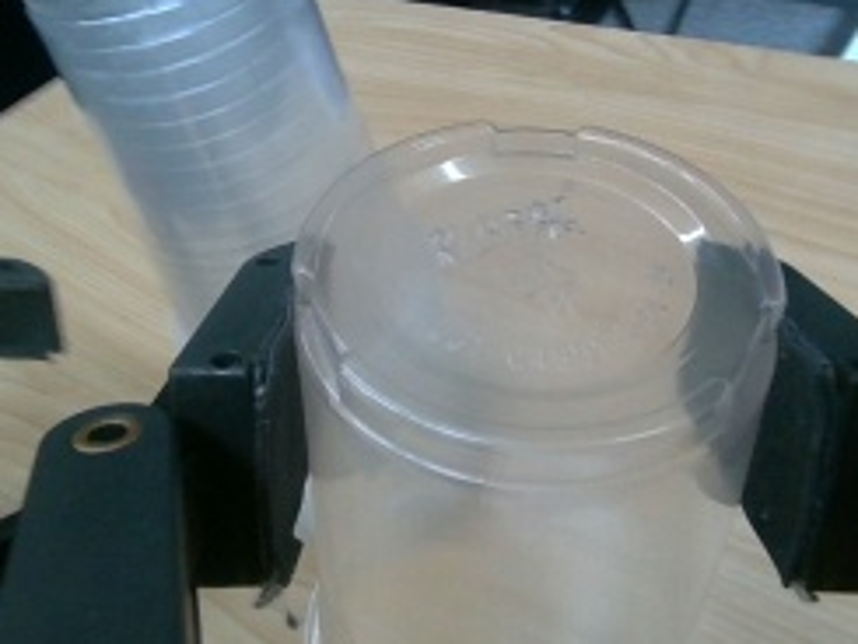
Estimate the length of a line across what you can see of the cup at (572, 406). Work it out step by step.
Actual span ≈ 4.7 cm
Edge pixels: (306, 406), (758, 406)
Apparent span = 758 - 306 = 452 px
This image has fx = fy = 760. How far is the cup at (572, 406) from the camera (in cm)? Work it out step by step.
Distance from the camera = focal length × actual span / apparent span = 760 × 4.7 / 452 = 7.9 cm
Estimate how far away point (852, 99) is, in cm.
35.9
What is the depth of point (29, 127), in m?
0.499
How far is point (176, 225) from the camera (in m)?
0.157
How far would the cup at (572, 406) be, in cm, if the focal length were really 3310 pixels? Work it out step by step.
Distance from the camera = focal length × actual span / apparent span = 3310 × 4.7 / 452 = 34.4 cm
